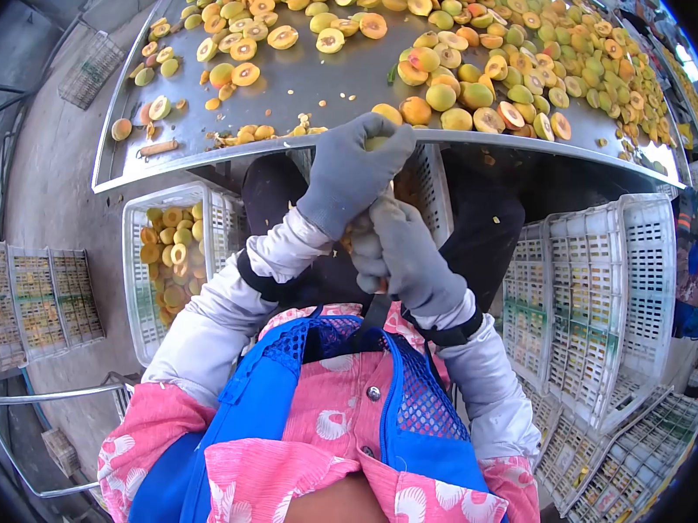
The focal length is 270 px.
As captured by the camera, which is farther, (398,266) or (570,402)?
(570,402)

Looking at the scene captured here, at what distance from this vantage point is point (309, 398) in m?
0.229

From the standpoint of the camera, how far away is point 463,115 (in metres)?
0.410

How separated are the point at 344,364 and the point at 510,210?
1.293 ft

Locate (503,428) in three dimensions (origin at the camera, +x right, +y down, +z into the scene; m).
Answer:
(0.165, 0.178, 0.209)

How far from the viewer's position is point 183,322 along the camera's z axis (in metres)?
0.257

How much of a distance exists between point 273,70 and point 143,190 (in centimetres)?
86.0

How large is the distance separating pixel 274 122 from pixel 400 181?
0.432 metres

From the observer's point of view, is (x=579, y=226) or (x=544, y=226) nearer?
(x=579, y=226)

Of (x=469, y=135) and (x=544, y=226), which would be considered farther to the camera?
(x=544, y=226)

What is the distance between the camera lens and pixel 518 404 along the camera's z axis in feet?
0.739

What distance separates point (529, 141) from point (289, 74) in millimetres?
507

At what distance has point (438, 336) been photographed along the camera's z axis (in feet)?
0.895

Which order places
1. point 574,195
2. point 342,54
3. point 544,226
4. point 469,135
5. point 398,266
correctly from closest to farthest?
1. point 398,266
2. point 469,135
3. point 342,54
4. point 544,226
5. point 574,195

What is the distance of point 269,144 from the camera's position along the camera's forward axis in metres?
0.406

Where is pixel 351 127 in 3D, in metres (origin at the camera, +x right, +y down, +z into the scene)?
(0.003, -0.117, 0.213)

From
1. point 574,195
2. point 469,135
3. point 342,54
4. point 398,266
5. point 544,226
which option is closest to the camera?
point 398,266

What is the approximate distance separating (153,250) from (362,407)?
2.674 ft

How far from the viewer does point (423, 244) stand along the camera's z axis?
246mm

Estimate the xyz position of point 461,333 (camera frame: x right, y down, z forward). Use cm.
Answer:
(11.5, 7.4, 25.1)

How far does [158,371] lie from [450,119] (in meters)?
0.562

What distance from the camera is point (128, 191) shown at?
0.921 metres

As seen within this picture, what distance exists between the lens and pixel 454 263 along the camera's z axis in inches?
18.96
